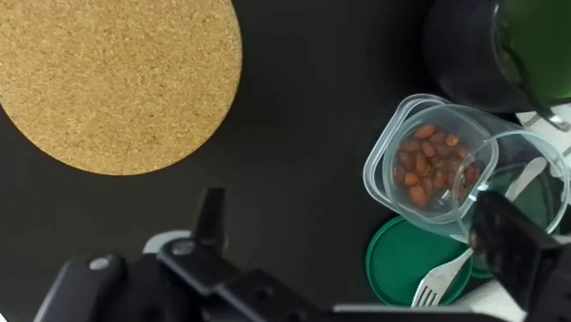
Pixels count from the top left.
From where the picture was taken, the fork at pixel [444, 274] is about 0.401 meters away.
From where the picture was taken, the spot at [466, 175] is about 0.366 meters away.
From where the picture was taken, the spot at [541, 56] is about 0.276 meters away.
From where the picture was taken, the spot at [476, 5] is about 0.278 meters away.
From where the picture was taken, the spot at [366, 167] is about 0.366 meters away.
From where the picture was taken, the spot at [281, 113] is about 0.367 meters away.
